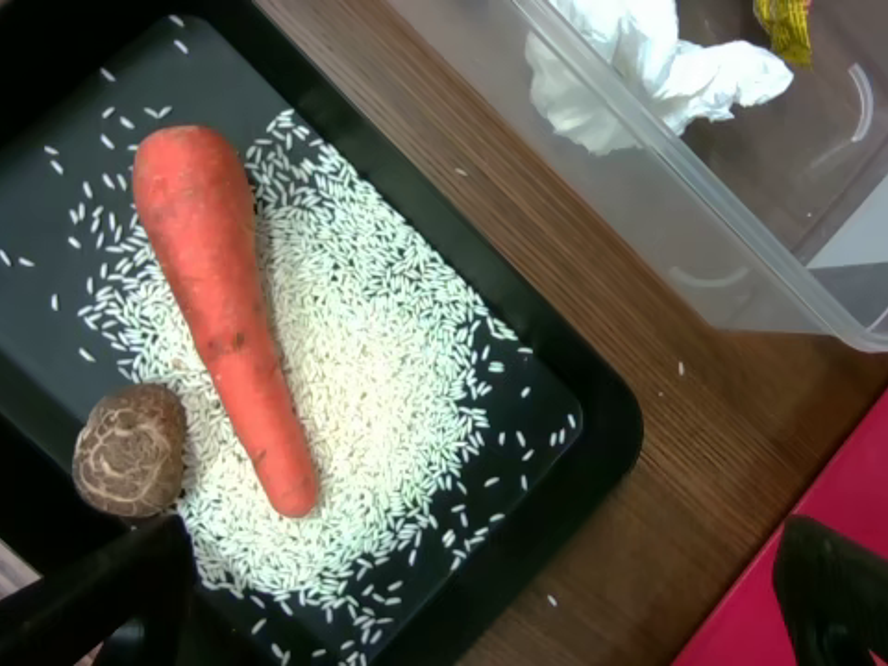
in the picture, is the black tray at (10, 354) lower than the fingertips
no
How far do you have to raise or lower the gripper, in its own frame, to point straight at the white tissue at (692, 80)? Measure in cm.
5.9 up
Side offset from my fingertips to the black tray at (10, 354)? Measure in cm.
18.4 left
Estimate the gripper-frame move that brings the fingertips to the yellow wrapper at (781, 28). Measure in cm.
12.7 right, 7.8 up, 22.0 forward
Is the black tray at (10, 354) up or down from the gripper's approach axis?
down
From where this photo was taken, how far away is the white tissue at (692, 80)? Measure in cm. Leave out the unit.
23.8
